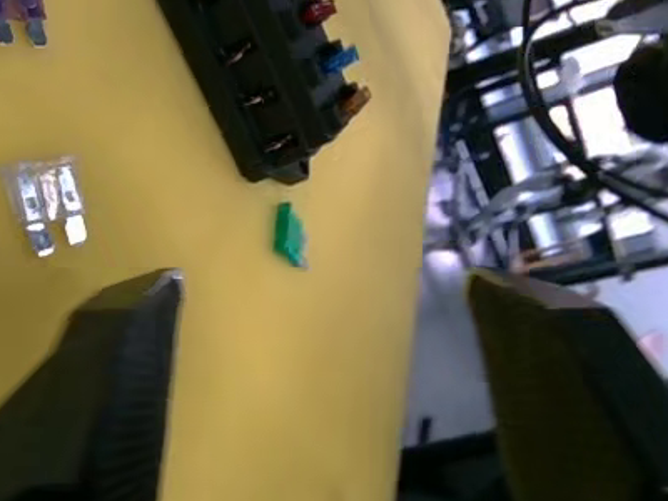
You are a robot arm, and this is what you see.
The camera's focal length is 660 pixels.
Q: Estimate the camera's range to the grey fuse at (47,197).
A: about 12.2 cm
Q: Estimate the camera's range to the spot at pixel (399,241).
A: about 30.3 cm
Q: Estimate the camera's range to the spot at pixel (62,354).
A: about 6.7 cm
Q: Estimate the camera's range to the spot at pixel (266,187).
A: about 20.4 cm
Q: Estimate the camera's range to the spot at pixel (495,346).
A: about 9.3 cm
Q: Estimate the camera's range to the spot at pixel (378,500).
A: about 21.0 cm
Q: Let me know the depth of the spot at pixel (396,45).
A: about 38.8 cm
